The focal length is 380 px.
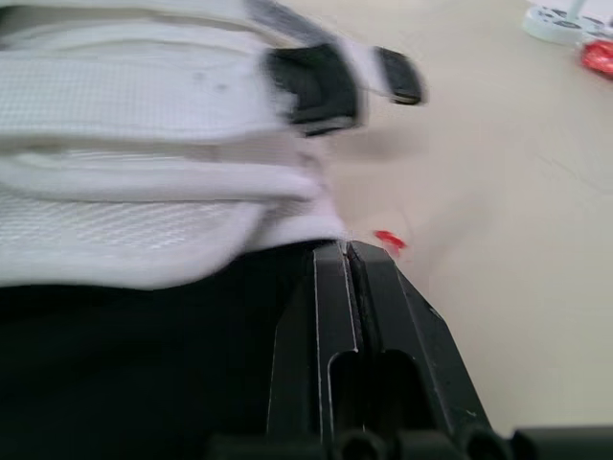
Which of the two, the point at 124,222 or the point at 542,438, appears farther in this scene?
the point at 124,222

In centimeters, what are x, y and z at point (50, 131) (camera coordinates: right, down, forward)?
(-4.8, -1.8, 7.0)

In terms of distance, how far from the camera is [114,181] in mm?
72

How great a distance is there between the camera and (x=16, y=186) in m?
0.07

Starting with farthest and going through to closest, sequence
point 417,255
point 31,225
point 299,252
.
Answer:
point 417,255 → point 299,252 → point 31,225

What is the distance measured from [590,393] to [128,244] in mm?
127

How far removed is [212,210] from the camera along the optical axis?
0.250 ft

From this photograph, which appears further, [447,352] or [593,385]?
[593,385]

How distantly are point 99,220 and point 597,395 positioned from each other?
13.6 centimetres

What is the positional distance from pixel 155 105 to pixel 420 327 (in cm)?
6.6

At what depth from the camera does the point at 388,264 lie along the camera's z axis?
7.6 centimetres

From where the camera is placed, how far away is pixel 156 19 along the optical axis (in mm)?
91

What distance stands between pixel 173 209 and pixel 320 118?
3.7 cm

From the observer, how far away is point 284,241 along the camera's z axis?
3.24 inches

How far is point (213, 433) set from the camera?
0.249 feet

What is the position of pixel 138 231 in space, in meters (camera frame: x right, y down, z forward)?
(-0.033, 0.000, 0.072)

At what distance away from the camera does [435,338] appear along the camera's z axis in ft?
0.20

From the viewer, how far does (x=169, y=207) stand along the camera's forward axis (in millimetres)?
75

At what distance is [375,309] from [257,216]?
0.03 meters

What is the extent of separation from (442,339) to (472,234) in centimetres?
9.7

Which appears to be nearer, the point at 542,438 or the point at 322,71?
the point at 542,438

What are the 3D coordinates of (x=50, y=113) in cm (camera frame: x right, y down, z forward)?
(-4.9, -2.2, 7.1)

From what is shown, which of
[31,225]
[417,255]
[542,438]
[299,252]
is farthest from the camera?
[417,255]
